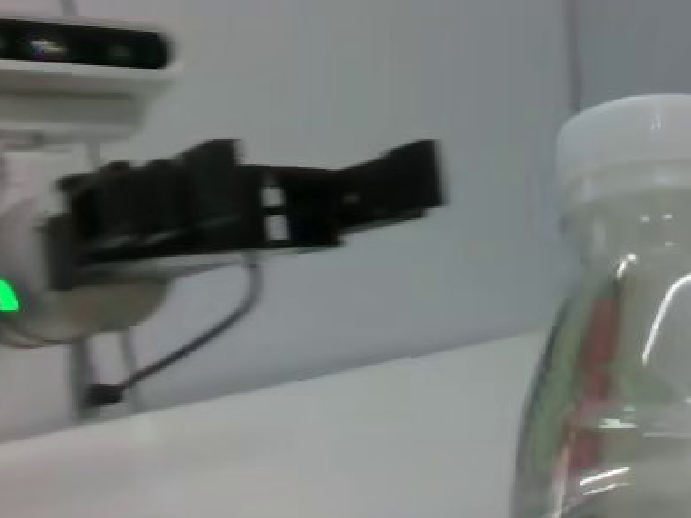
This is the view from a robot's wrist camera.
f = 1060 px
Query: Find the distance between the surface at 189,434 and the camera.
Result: 79.1 cm
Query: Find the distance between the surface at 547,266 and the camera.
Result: 96.2 cm
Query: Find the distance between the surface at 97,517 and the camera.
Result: 67.6 cm
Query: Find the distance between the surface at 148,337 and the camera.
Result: 86.5 cm
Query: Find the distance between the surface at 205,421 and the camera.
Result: 81.2 cm
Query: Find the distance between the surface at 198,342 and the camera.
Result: 87.3 cm
